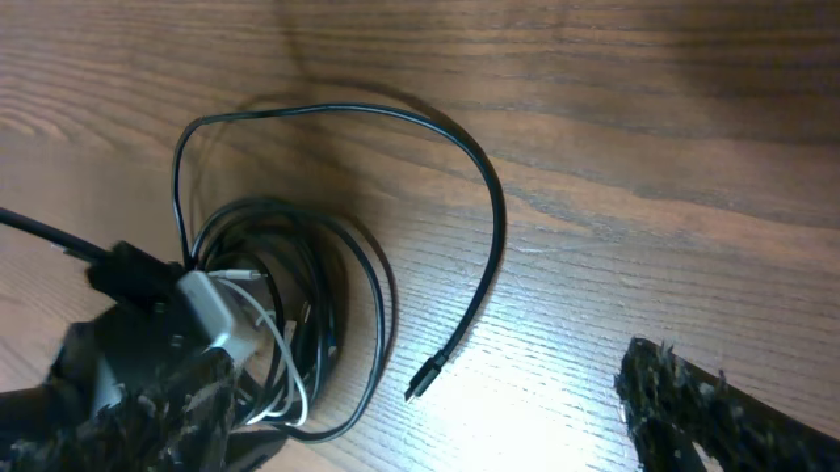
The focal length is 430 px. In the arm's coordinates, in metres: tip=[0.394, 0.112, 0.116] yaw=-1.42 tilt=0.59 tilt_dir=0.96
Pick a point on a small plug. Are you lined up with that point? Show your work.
Small plug: at (427, 374)
Going straight down, the gripper lands at: (529, 297)
Offset right in the picture: about -0.056 m
Offset up in the picture: about -0.047 m
Picture right, in the arm's axes = (cos(yaw), sin(yaw)) = (cos(-1.42), sin(-1.42)) = (0.150, -0.989)
Picture up, in the arm's axes = (-sin(yaw), cos(yaw)) = (0.989, 0.150)
Move = offset right * picture right + offset up * picture up = -0.056 * (0.150, -0.989) + (-0.047) * (0.989, 0.150) = (-0.055, 0.048) m
Goal = tip + move = (0.394, 0.112) + (-0.055, 0.048) = (0.339, 0.160) m
Distance to move = sqrt((-0.055)^2 + 0.048^2) = 0.073 m
Lined up (within 0.02 m)? 0.073 >= 0.02, so no
